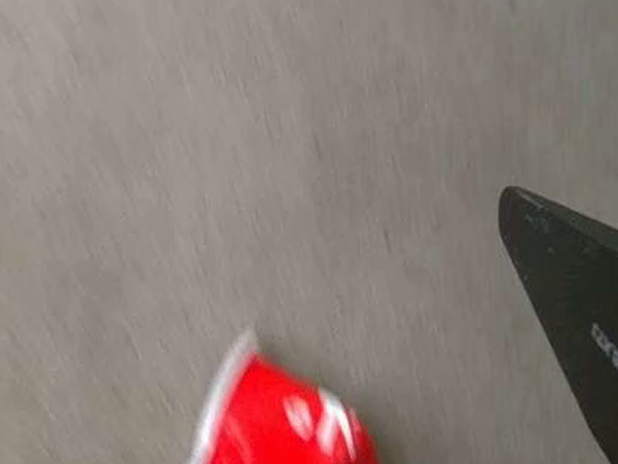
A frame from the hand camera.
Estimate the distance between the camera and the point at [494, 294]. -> 28.7 cm.
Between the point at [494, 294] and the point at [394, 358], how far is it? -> 4.1 cm.
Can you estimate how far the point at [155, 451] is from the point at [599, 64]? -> 21.1 cm.
